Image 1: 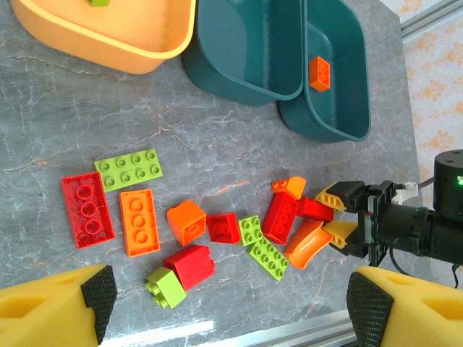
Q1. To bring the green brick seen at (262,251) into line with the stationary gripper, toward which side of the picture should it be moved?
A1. left

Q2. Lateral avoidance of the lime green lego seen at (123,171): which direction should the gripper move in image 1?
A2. right

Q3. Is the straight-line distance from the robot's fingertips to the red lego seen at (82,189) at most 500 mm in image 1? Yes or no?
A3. yes

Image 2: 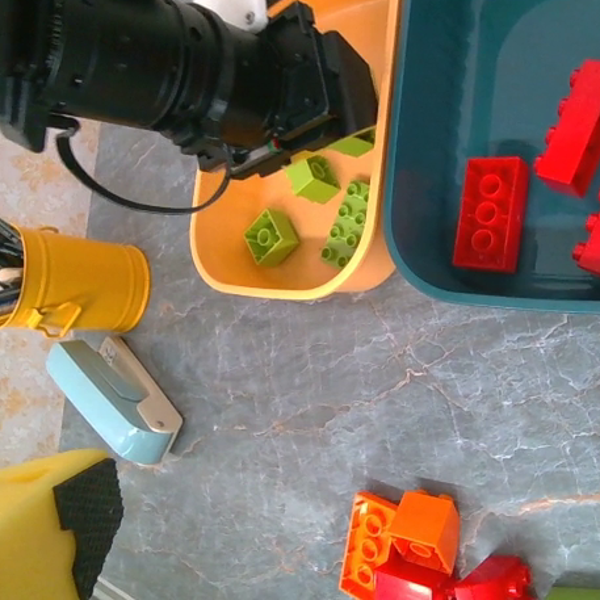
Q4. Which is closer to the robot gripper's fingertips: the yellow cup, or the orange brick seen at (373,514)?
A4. the orange brick

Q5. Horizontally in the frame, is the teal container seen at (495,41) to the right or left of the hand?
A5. right

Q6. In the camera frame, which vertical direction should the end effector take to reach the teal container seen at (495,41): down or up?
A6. up

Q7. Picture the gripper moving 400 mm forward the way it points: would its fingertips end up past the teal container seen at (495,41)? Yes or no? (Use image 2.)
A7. yes

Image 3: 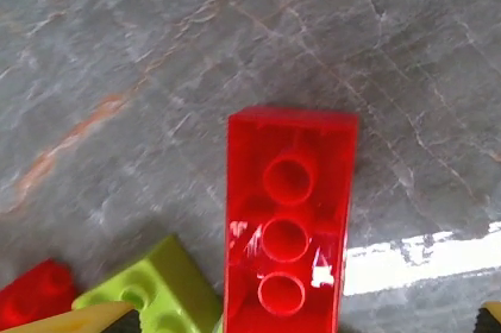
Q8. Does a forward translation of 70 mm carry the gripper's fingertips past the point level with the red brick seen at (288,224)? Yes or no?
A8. yes

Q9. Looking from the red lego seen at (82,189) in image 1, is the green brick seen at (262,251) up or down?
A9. down

